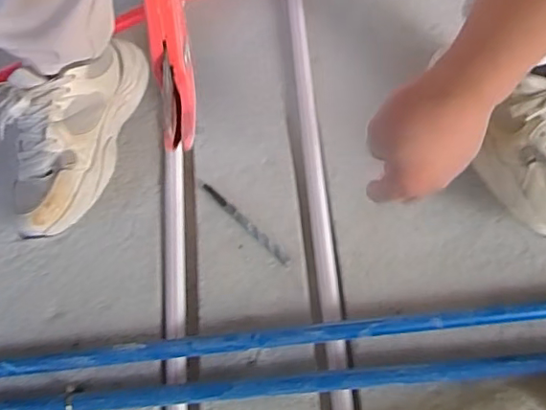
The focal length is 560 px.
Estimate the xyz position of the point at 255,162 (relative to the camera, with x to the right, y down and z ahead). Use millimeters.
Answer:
(-22, -54, 700)

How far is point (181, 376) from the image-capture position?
590 mm

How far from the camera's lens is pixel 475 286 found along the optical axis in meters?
0.61

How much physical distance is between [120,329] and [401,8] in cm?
58.8

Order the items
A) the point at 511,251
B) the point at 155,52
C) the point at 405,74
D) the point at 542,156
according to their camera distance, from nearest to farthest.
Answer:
the point at 155,52
the point at 542,156
the point at 511,251
the point at 405,74

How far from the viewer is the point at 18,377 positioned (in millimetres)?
582

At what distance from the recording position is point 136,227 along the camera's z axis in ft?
2.19

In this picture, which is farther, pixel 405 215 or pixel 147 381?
pixel 405 215

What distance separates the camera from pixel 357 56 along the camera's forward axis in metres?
0.77

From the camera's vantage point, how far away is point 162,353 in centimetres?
57.8

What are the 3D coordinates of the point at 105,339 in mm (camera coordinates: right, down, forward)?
(-182, 147, 607)

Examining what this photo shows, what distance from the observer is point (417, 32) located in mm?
783

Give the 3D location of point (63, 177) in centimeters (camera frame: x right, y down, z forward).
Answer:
(-22.4, -2.9, 59.7)

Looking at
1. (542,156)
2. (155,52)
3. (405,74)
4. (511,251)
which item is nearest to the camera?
(155,52)

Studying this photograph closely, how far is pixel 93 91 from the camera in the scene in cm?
63.7

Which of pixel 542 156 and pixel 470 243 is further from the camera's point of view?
pixel 470 243

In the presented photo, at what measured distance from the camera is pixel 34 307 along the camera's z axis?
62.4 centimetres

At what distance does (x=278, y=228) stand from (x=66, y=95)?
28.1 centimetres

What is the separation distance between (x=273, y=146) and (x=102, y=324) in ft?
0.97

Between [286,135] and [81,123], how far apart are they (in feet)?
0.82

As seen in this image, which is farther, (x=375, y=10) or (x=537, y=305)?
(x=375, y=10)

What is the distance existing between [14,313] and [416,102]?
1.608 feet

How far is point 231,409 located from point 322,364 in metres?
0.11
